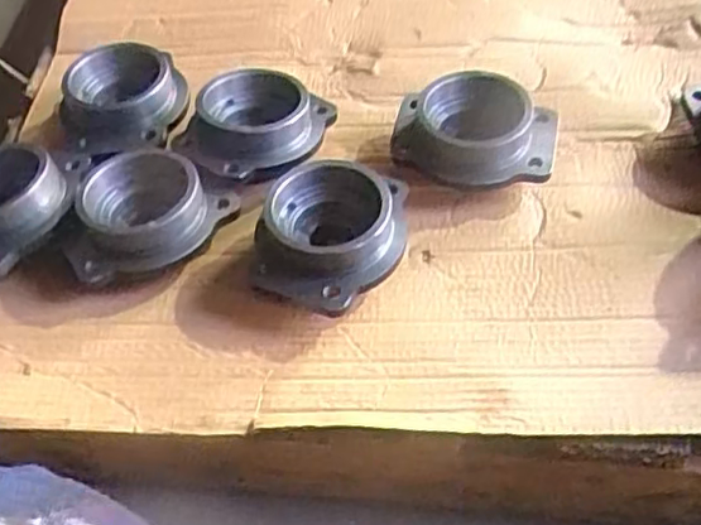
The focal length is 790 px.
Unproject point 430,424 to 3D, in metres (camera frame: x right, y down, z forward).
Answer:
(0.048, 0.098, 0.477)

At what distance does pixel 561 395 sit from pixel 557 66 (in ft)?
1.126

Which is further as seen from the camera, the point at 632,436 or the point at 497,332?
the point at 497,332

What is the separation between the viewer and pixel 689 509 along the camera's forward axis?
1.710 feet

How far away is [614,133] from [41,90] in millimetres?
500

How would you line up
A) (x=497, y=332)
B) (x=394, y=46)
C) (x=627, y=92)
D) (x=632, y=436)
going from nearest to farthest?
(x=632, y=436)
(x=497, y=332)
(x=627, y=92)
(x=394, y=46)

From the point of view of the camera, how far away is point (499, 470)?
1.668 ft

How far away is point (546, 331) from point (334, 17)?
389mm

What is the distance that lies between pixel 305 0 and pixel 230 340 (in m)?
0.366

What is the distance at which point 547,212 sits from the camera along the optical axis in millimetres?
584

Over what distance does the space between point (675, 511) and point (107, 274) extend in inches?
16.43

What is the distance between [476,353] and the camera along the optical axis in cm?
50.9

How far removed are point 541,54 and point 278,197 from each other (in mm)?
308

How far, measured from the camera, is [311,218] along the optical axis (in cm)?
56.0

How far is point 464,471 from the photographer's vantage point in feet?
1.685

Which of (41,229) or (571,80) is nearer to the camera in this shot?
(41,229)

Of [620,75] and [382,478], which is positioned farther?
[620,75]

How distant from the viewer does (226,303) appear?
0.556 metres

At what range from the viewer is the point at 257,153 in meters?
0.583

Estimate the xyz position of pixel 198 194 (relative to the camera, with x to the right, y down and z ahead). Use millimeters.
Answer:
(-106, -47, 554)

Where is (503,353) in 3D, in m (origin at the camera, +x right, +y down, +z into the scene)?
(0.098, 0.059, 0.507)

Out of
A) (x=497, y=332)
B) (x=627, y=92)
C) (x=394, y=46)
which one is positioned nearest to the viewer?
(x=497, y=332)

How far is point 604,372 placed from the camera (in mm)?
492
